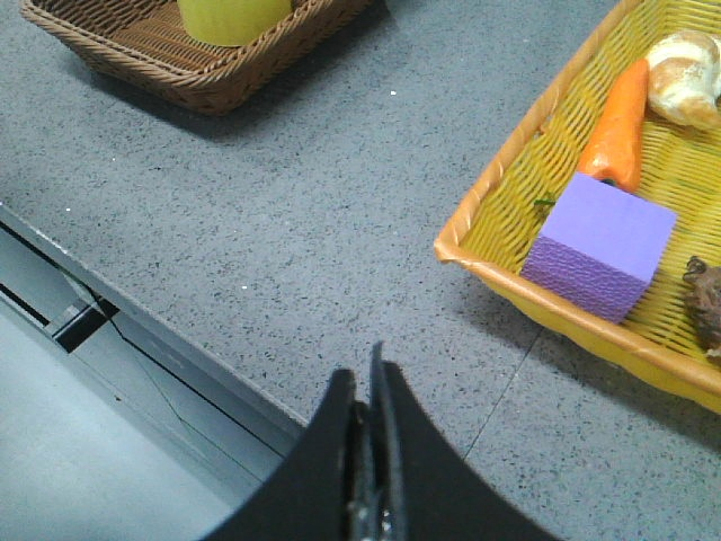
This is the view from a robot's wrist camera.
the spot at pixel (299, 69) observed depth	53 cm
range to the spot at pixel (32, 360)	129 cm
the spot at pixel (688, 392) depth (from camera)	27 cm
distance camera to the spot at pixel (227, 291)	37 cm
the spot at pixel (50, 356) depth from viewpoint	130 cm
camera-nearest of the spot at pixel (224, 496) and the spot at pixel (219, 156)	the spot at pixel (219, 156)
